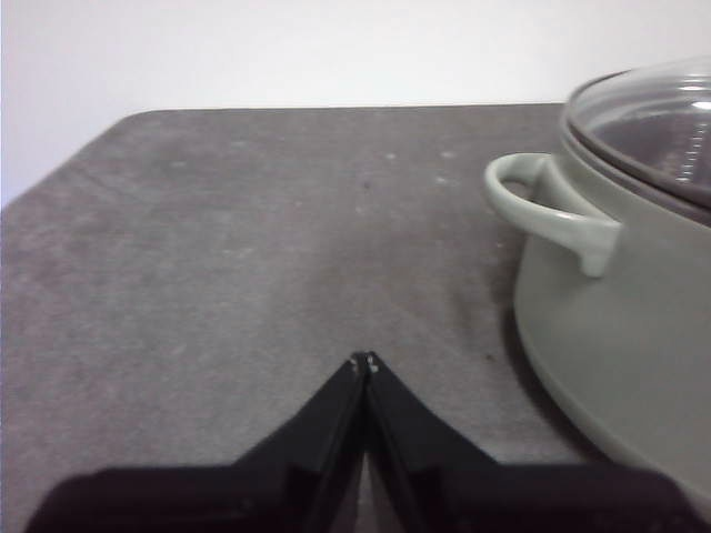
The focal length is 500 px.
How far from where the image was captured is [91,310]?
0.345m

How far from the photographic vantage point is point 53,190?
521mm

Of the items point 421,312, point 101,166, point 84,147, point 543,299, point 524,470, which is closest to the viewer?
point 524,470

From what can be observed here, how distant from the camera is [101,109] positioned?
0.756 m

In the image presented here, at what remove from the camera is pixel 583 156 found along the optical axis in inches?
8.25

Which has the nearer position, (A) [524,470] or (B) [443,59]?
(A) [524,470]

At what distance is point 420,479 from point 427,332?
0.841ft

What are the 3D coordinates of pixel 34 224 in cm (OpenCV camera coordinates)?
(-29.5, -3.8, 45.5)

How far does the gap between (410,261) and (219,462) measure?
0.674ft

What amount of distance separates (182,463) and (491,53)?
682 mm

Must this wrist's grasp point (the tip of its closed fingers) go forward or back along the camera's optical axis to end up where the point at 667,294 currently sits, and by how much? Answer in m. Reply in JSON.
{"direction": "forward", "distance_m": 0.043}

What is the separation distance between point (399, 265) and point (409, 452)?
0.306 meters

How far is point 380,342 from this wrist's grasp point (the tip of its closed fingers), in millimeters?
182

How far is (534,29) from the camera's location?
2.325 feet

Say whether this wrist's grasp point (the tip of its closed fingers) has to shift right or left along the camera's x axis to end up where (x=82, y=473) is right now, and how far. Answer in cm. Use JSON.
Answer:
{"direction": "left", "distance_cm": 13.3}

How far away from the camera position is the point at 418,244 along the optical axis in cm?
41.1

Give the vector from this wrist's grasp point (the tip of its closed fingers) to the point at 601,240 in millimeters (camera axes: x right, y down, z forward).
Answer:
(89, -37, 57)

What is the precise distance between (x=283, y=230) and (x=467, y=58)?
0.452 meters

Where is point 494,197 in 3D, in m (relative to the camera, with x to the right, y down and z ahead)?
(0.054, -0.029, 0.209)

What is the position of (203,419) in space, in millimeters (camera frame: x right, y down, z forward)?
(-84, 80, 266)

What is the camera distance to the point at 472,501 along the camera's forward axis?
0.173ft

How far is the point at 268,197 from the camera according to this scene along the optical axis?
1.626 feet

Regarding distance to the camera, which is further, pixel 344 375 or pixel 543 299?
pixel 543 299

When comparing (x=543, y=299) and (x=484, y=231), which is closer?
(x=543, y=299)

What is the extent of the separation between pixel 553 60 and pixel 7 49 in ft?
2.540

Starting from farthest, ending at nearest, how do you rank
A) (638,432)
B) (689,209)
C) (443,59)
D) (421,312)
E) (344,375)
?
(443,59) > (421,312) > (638,432) > (689,209) > (344,375)

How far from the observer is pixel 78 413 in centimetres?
27.1
